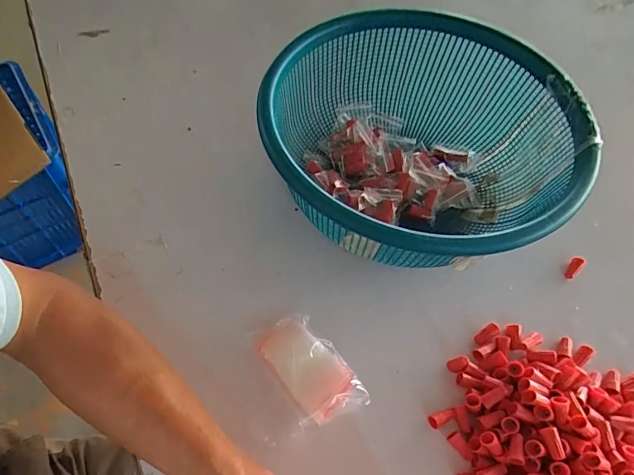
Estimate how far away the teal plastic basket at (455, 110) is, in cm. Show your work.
Endpoints: (260, 140), (602, 140)
True span ≈ 33.8 cm
Span in the image = 602 - 260 = 342 px
Focal length ≈ 410 px
Distance = focal length × true span / span in the image = 410 × 33.8 / 342 = 40.5 cm
